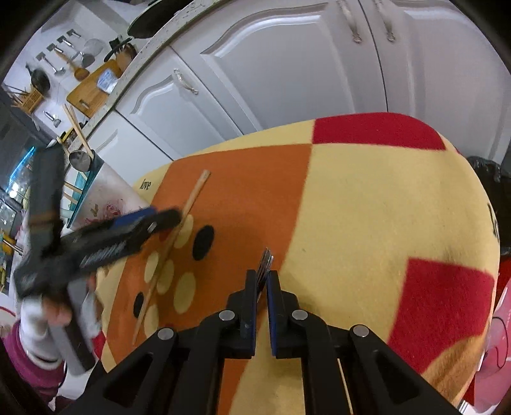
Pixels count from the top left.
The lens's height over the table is 12.6 cm.
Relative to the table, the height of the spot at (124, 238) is 7.8 cm.
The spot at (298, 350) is 4.8 cm above the table.
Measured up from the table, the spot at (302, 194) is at 0.0 cm.
